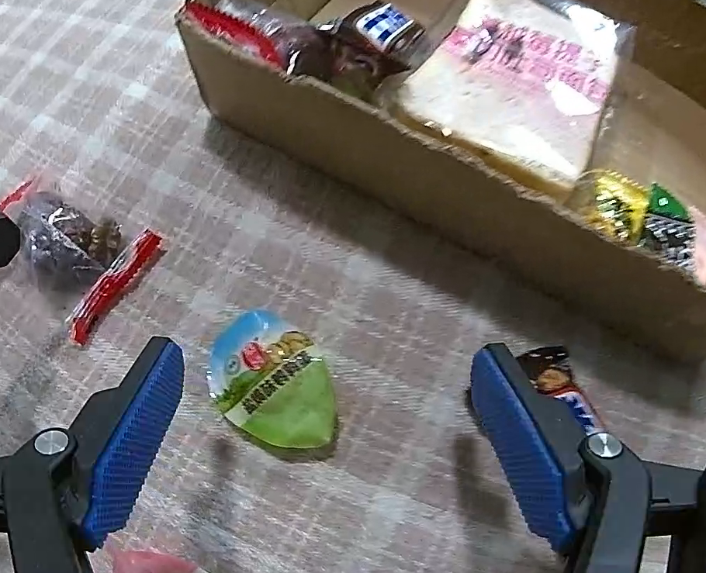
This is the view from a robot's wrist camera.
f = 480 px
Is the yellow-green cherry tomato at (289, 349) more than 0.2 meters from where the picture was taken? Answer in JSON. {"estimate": null}
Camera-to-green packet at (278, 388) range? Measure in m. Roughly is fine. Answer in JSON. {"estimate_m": 0.15}
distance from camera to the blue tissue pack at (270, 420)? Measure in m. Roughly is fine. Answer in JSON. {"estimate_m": null}
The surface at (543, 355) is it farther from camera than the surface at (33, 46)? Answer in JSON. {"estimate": false}
